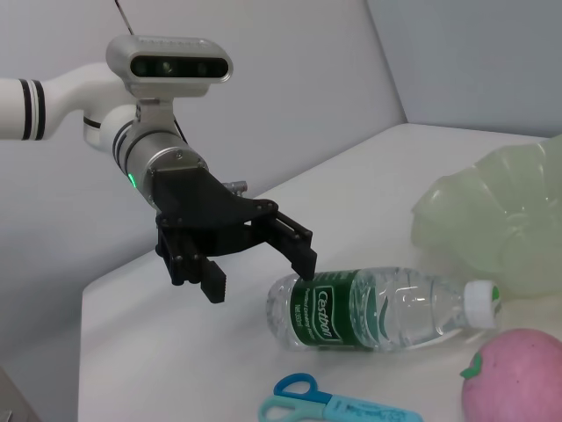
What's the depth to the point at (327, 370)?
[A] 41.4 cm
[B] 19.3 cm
A

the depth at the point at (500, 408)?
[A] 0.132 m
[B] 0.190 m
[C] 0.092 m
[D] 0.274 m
D

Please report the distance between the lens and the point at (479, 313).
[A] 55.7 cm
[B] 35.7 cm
B

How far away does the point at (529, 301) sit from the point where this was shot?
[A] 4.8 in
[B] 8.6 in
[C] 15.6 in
C

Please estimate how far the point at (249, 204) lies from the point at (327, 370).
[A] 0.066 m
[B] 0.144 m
B

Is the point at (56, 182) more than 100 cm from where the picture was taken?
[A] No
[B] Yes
A

